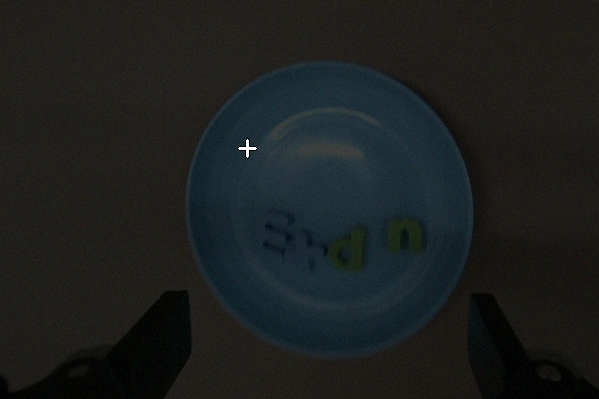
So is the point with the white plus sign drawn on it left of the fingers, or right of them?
left
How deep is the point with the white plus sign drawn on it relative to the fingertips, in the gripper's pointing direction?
0.184m
